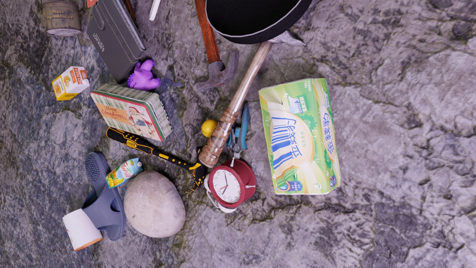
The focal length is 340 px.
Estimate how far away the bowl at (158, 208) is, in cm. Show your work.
Endpoints: (153, 170), (153, 237)
Real size ≈ 16.4 cm
Size in pixels = 237 − 170 = 67 px
Distance from the camera = focal length × real size ÷ size in pixels = 340 × 16.4 ÷ 67 = 83.2 cm
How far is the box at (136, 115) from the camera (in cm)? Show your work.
Endpoints: (91, 96), (168, 119)
Real size ≈ 19.3 cm
Size in pixels = √((168 − 91)² + (119 − 96)²) = 80 px
Distance from the camera = focal length × real size ÷ size in pixels = 340 × 19.3 ÷ 80 = 82.0 cm
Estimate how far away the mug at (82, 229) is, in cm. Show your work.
Endpoints: (73, 211), (89, 246)
Real size ≈ 11.4 cm
Size in pixels = √((89 − 73)² + (246 − 211)²) = 38 px
Distance from the camera = focal length × real size ÷ size in pixels = 340 × 11.4 ÷ 38 = 102.0 cm
